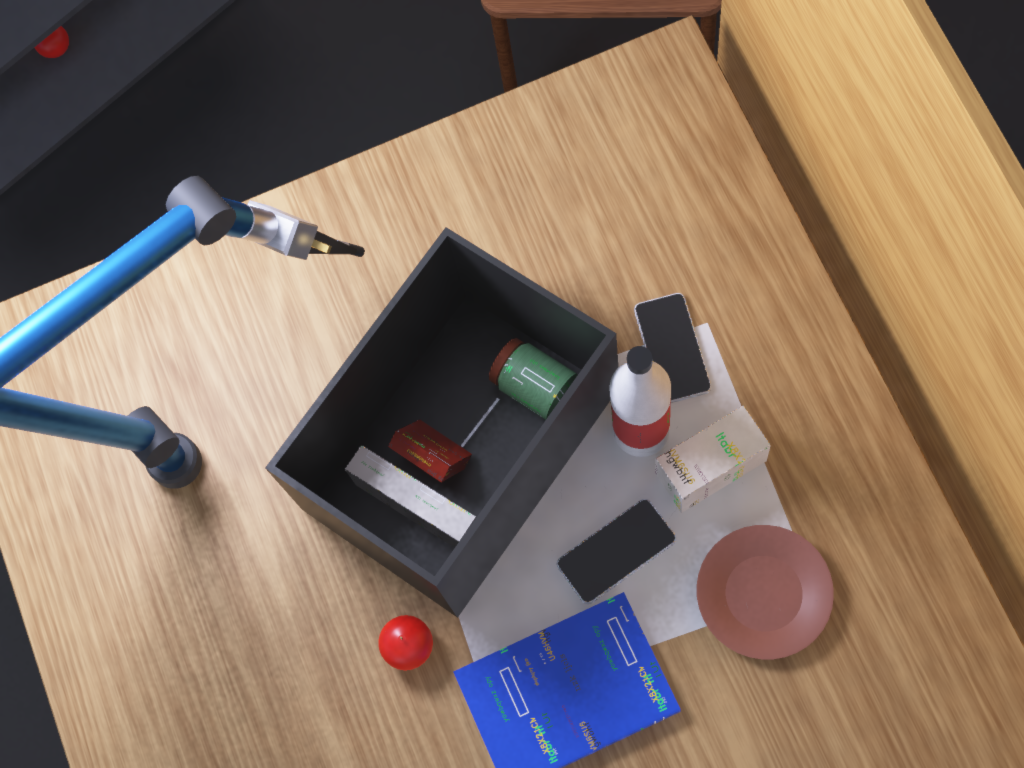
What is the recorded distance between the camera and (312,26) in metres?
3.442

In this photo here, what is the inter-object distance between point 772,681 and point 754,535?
188 millimetres

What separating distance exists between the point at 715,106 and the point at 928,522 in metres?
0.662

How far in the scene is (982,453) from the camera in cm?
207.3

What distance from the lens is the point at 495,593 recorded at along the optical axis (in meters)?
2.131

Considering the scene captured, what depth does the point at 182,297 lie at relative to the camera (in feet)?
7.539

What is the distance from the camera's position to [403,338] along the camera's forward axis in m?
2.128

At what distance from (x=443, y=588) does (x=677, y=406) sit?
1.446ft

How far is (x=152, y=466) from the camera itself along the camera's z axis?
2.095 metres

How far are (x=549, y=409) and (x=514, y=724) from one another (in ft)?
1.340

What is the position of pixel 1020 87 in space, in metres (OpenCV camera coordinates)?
(1.023, -0.596, 3.264)

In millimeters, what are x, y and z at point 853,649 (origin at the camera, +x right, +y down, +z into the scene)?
(436, 339, 2071)

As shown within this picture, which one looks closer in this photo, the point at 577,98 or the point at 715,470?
the point at 715,470

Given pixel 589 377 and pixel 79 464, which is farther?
pixel 79 464

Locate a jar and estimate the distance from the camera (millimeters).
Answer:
(531, 377), 2137 millimeters

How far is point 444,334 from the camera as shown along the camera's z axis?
224.4 centimetres

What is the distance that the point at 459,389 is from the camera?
2.218 meters

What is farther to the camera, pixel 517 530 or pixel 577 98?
pixel 577 98
